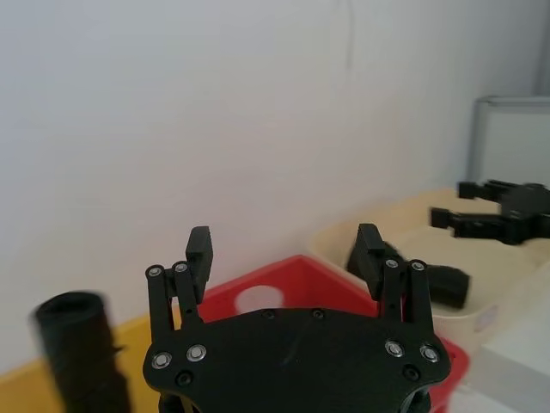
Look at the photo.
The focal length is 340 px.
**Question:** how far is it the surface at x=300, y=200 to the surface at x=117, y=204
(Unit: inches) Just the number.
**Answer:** 10.4

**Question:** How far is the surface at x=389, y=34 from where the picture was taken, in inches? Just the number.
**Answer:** 21.5

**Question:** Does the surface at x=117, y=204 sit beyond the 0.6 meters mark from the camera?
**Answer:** no

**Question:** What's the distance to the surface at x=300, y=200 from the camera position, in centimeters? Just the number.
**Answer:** 53.8

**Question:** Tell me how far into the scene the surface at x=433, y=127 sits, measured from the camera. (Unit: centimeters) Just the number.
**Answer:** 67.3

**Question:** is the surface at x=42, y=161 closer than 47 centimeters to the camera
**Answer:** yes

